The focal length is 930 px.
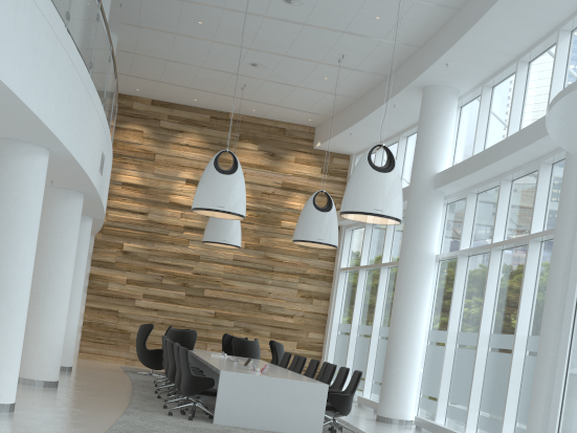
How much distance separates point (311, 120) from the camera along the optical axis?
23.7m

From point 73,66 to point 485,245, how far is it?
7289 millimetres

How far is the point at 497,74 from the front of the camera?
15836 mm

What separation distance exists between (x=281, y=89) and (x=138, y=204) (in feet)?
16.4

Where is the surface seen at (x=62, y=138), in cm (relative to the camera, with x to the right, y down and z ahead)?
(-250, -84, 1049)

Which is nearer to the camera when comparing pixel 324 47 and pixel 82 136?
pixel 82 136

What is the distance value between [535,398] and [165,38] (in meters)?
11.7

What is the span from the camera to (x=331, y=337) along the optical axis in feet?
77.5

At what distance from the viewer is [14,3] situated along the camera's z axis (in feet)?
26.4

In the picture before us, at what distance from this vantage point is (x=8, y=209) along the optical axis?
10.6m

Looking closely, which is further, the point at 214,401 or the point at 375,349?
the point at 375,349

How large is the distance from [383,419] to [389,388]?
58 centimetres

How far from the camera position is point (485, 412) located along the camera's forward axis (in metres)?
14.0

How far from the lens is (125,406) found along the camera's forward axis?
13.1 m

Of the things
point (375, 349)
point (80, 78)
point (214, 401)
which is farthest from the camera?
point (375, 349)

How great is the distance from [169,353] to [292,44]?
21.3ft

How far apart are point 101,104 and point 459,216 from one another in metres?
7.02

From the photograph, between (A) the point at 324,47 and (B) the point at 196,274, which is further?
(B) the point at 196,274

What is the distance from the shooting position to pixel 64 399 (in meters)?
12.8

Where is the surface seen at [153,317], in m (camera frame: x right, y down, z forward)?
(-3.41, 2.53, 23.33)

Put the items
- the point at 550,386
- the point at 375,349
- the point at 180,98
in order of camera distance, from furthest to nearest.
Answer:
1. the point at 180,98
2. the point at 375,349
3. the point at 550,386

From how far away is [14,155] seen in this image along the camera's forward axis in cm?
1070

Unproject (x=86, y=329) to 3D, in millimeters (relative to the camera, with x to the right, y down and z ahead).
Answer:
(-5061, 2823, 23081)
